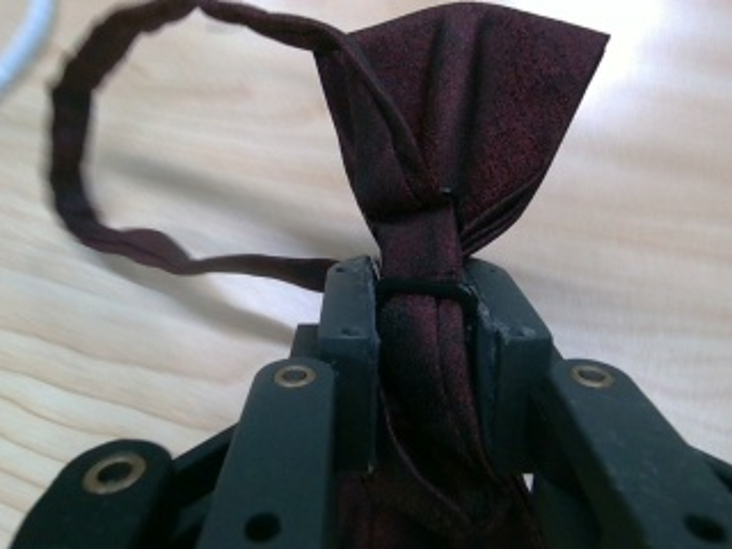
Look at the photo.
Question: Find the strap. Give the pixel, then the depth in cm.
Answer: (85, 207), 18 cm

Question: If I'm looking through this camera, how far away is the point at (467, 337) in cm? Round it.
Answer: The camera is 9 cm from the point at (467, 337).

